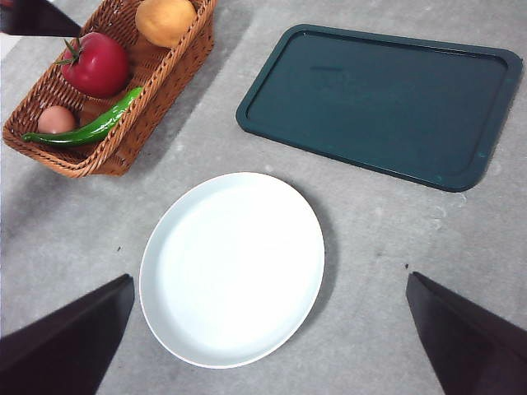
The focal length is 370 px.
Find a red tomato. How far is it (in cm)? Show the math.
Pixel: (95, 63)
Endpoints: (78, 91), (114, 40)
Size in the image = √((114 - 78)² + (91 - 40)²) = 62 px
True size ≈ 8.3 cm
Depth = focal length · true size / size in the image = 370 · 8.3 / 62 = 49.5 cm
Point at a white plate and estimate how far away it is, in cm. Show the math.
Pixel: (232, 267)
Endpoints: (174, 356), (288, 185)
Size in the image = √((288 - 174)² + (356 - 185)²) = 206 px
True size ≈ 18.3 cm
Depth = focal length · true size / size in the image = 370 · 18.3 / 206 = 32.9 cm
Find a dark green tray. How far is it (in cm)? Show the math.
Pixel: (384, 102)
Endpoints: (266, 62), (502, 127)
Size in the image = √((502 - 266)² + (127 - 62)²) = 245 px
True size ≈ 26.8 cm
Depth = focal length · true size / size in the image = 370 · 26.8 / 245 = 40.5 cm
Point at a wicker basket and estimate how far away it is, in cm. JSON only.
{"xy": [169, 77], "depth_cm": 45.4}
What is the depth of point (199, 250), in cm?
37.5
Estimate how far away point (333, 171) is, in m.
0.374
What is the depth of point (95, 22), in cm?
51.9
